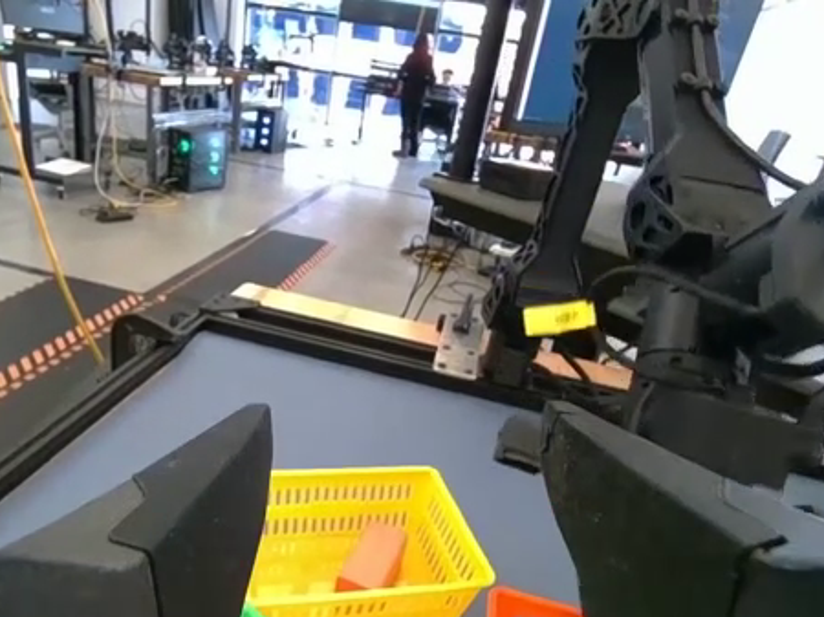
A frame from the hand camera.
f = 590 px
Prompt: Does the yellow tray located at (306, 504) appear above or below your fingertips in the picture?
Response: below

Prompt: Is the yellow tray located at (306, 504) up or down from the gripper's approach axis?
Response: down

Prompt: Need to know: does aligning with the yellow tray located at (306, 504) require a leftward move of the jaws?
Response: yep

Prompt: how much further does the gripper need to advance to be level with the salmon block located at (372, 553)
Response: 22.6 centimetres

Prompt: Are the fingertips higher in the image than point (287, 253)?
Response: nope

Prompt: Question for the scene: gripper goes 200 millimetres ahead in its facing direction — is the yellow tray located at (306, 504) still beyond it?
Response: yep

